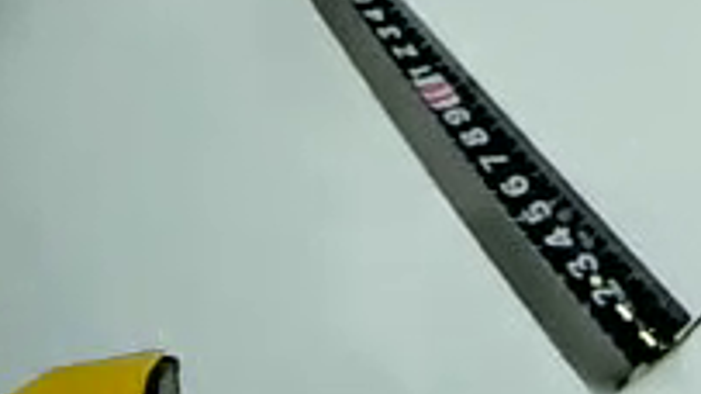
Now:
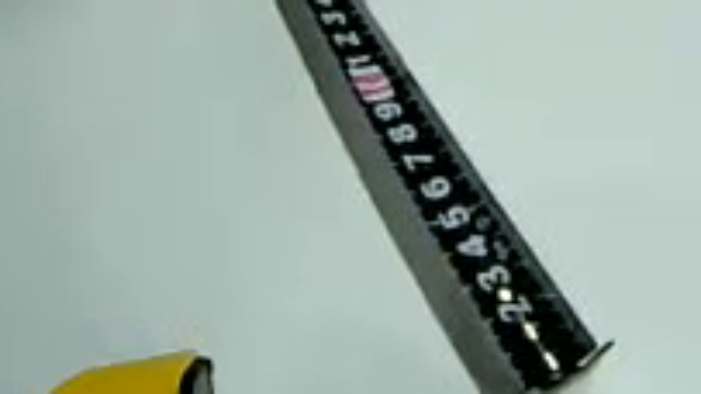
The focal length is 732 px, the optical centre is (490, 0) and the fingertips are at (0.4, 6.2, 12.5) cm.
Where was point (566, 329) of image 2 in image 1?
[659, 307]
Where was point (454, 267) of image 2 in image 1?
[545, 258]
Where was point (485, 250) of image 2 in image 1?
[570, 240]
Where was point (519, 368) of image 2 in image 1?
[621, 346]
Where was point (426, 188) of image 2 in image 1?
[506, 186]
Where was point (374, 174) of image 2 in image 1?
[450, 177]
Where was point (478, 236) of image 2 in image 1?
[562, 228]
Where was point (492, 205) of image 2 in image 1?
[572, 198]
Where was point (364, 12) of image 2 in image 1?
[418, 25]
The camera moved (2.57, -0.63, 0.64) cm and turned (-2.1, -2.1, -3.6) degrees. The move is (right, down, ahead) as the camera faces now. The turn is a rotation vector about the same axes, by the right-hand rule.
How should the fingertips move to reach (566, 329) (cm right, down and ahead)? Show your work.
In image 1: (659, 307)
Lens distortion: too large to triangulate
Depth ≈ 16.6 cm
Right of the camera ≈ 1.9 cm
Down from the camera ≈ 8.1 cm
From the fingertips = (right, down, depth) − fingertips = (1.9, 8.1, 16.6) − (0.4, 6.2, 12.5) = (1.5, 1.9, 4.1) cm
Would the fingertips close on that exact spot? no
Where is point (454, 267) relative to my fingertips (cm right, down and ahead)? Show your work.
In image 1: (545, 258)
Lens distortion: small
Without the rotation = (545, 258) rotated by (2.1, 2.1, 3.6) degrees = (556, 233)
Shift in x = 556 − 454 = 102 px
Pixels from centre = 556 − 490 = 66 px
Depth = (focal length × move right − pixels from centre × move ahead) ÷ shift = (732 × 2.57 − 66 × 0.64) ÷ 102 = (1881.24 − 42.24) ÷ 102 = 1839 ÷ 102 = 18.0 cm
Right of the camera ≈ -0.9 cm
Down from the camera ≈ 6.9 cm
From the fingertips = (right, down, depth) − fingertips = (-0.9, 6.9, 18.0) − (0.4, 6.2, 12.5) = (-1.3, 0.7, 5.5) cm
Would the fingertips close on that exact spot? no
